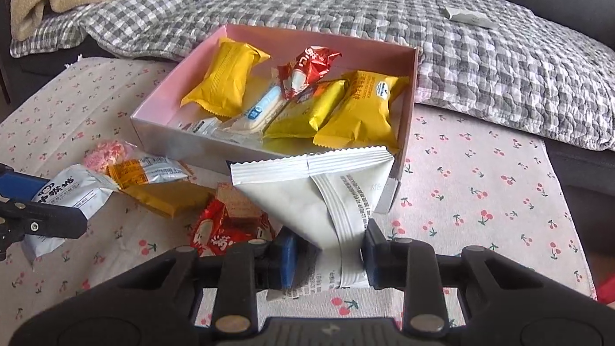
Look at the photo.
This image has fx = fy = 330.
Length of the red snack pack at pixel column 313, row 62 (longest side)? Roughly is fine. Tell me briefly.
6 centimeters, roughly.
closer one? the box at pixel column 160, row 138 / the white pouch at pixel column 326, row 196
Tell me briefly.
The nearer one is the white pouch.
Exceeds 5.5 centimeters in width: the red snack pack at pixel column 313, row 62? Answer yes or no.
no
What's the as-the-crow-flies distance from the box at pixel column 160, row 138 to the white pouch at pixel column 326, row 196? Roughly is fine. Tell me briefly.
approx 22 centimeters
